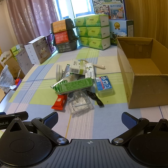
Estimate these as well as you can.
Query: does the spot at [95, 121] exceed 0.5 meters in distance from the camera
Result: nope
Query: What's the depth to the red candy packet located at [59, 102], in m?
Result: 0.321
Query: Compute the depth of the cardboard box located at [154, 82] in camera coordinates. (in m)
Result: 0.189
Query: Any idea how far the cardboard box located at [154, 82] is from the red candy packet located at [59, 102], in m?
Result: 0.294
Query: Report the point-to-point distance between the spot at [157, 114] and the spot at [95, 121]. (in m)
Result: 0.201
